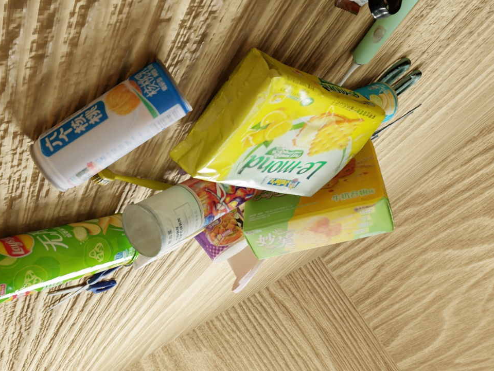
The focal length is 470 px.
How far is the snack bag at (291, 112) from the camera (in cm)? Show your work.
Edges: (170, 156), (384, 112)
Actual size parallel to the image plane ≈ 26.1 cm
Size in pixels = √((384 − 170)² + (156 − 112)²) = 218 px
Depth = focal length × actual size / size in pixels = 470 × 26.1 / 218 = 56.3 cm
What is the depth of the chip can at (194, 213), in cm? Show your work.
Edges: (131, 245), (257, 190)
Actual size parallel to the image plane ≈ 18.7 cm
Size in pixels = √((257 − 131)² + (245 − 190)²) = 137 px
Depth = focal length × actual size / size in pixels = 470 × 18.7 / 137 = 64.2 cm
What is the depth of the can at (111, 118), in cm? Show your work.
Edges: (41, 172), (176, 83)
Actual size parallel to the image plane ≈ 14.0 cm
Size in pixels = √((176 − 41)² + (172 − 83)²) = 162 px
Depth = focal length × actual size / size in pixels = 470 × 14.0 / 162 = 40.6 cm
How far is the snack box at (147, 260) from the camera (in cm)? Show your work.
Edges: (132, 265), (203, 229)
Actual size parallel to the image plane ≈ 13.5 cm
Size in pixels = √((203 − 132)² + (265 − 229)²) = 80 px
Depth = focal length × actual size / size in pixels = 470 × 13.5 / 80 = 79.3 cm
